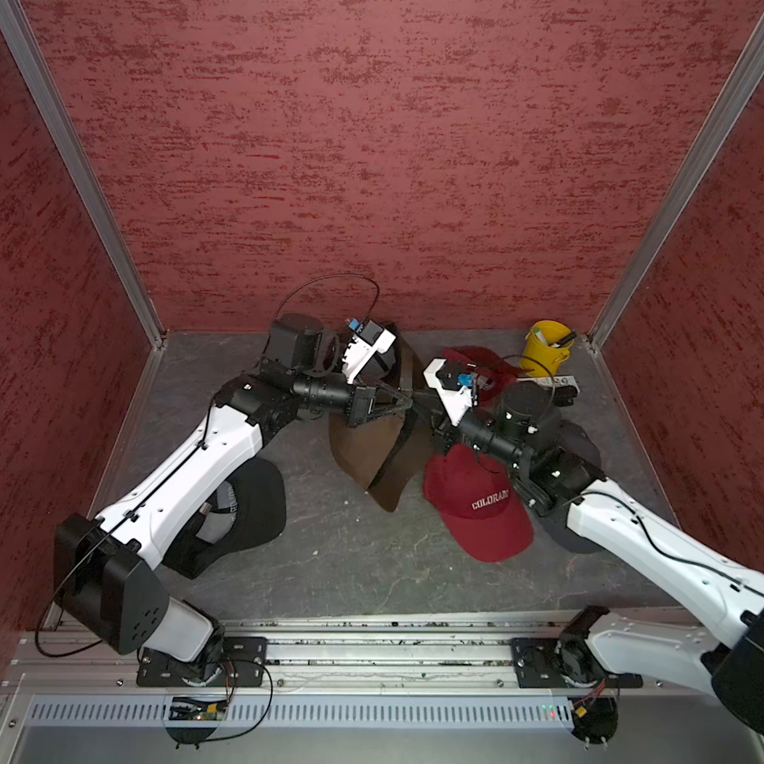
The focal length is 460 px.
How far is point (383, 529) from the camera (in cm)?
91.2
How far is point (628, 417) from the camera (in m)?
1.134
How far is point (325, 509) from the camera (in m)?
0.925
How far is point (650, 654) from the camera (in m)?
0.548
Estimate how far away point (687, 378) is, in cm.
94.1
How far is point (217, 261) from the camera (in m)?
1.087
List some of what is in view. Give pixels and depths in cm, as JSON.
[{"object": "black baseball cap", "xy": [247, 509], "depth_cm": 90.1}, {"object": "yellow plastic bucket", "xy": [547, 343], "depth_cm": 110.8}, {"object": "aluminium base rail", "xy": [454, 664], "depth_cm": 76.7}]
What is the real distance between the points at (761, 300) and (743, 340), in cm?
7.5
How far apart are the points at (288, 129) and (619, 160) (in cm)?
64.6
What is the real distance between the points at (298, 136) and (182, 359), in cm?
61.9
